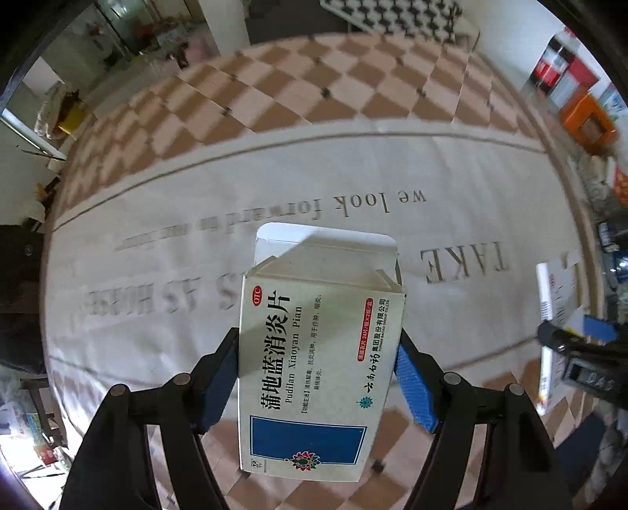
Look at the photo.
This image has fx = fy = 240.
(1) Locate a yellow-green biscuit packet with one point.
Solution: no yellow-green biscuit packet visible
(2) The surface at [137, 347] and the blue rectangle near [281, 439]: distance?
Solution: 16.8 cm
